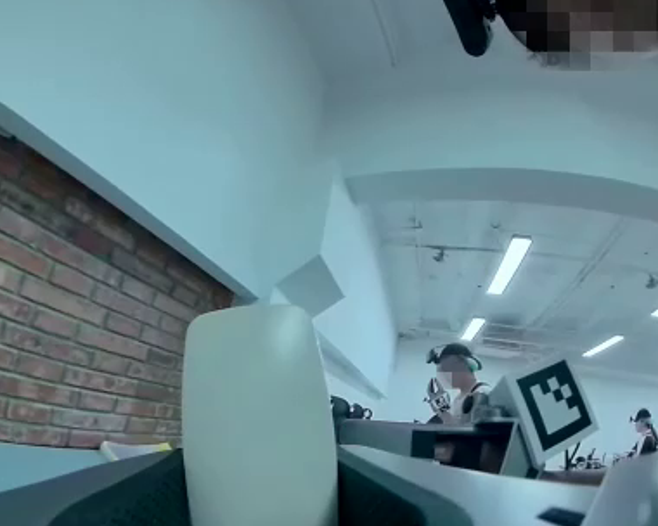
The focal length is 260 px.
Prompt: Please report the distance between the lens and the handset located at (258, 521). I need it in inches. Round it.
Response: Around 2in.

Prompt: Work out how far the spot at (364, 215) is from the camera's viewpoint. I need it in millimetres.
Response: Around 2752mm.

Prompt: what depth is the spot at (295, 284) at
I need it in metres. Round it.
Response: Around 1.07m.

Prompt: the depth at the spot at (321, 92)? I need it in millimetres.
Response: Around 1700mm.

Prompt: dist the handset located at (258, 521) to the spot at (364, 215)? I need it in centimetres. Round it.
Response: Around 278cm.

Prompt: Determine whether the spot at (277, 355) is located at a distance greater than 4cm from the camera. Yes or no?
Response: Yes.

